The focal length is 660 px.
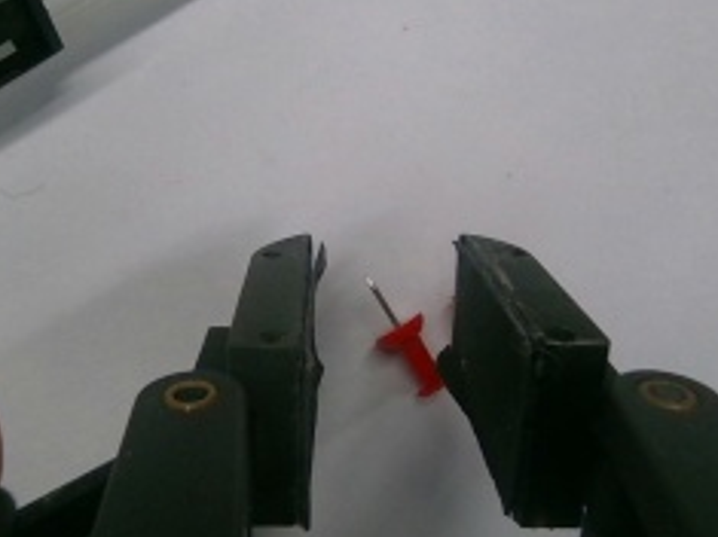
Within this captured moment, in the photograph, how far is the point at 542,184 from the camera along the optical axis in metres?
0.133

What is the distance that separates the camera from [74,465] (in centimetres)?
10.1

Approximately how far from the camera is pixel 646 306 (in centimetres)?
13.1

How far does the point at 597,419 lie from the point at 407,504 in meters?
0.048

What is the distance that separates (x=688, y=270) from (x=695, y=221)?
1.1 cm

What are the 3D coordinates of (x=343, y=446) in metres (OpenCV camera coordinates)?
(-0.003, 0.030, 0.111)

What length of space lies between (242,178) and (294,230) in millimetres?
13

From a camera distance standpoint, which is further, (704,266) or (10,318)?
(704,266)

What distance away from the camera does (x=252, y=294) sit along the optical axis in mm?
81

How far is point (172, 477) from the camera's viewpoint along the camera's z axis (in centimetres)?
5.6

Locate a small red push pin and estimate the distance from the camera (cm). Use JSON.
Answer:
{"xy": [407, 349], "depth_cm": 11.6}

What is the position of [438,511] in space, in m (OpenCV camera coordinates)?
(0.013, 0.041, 0.112)

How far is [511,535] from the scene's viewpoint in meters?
0.113

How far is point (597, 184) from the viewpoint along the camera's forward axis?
136mm

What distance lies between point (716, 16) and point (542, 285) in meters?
0.107

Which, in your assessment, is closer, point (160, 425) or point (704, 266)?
point (160, 425)

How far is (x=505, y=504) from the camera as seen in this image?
0.253 ft
